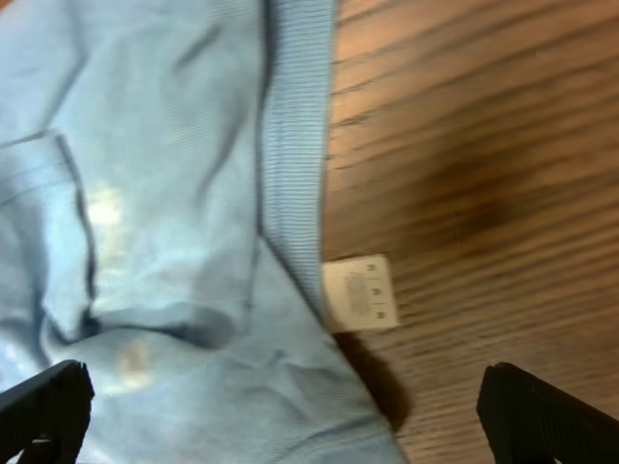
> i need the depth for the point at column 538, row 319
About 138 millimeters.
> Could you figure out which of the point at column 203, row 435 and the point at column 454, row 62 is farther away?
The point at column 203, row 435.
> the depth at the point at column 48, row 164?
About 133 millimeters.
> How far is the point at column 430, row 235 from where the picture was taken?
About 137 millimeters.
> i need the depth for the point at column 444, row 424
About 152 millimeters.
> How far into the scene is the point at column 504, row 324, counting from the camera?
About 140 millimeters.
